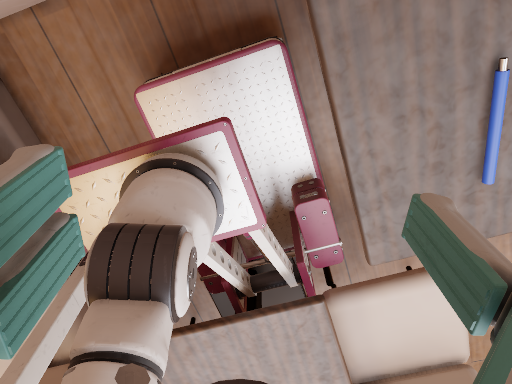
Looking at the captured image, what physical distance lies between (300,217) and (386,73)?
66.6 centimetres

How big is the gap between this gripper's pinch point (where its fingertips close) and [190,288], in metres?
0.328

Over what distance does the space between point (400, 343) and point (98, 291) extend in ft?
4.007

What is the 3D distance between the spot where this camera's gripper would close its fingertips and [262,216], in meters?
0.511

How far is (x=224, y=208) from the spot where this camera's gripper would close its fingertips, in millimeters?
504

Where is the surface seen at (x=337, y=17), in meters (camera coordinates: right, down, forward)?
(0.136, -0.291, 0.606)

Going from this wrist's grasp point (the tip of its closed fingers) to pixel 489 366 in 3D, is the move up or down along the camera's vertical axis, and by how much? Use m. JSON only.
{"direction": "down", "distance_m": 0.027}

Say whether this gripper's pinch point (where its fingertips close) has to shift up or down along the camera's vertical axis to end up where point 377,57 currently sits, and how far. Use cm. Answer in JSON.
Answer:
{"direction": "up", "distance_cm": 24.1}

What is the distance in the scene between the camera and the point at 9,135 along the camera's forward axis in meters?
1.383

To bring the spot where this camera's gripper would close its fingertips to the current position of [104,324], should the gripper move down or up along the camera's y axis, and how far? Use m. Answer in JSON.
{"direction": "down", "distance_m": 0.123}

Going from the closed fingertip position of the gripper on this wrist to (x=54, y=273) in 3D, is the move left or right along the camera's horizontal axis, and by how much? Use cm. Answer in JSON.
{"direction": "left", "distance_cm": 6.1}

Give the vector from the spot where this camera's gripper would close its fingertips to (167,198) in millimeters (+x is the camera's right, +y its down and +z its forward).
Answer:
(-118, 3, 372)

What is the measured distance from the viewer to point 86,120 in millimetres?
1494

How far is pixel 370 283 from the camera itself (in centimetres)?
122.9

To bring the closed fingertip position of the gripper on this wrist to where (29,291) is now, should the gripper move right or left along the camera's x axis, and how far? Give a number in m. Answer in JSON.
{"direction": "left", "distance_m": 0.061}

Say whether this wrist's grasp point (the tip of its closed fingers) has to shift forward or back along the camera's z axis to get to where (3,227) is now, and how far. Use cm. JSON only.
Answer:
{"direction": "back", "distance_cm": 4.1}

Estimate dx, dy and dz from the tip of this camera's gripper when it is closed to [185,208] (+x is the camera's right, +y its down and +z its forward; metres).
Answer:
(-0.092, 0.016, 0.365)

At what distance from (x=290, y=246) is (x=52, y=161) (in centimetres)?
140.8

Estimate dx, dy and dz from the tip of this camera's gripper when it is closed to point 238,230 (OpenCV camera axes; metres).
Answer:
(-0.027, 0.063, 0.524)

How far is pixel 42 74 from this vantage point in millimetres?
1410
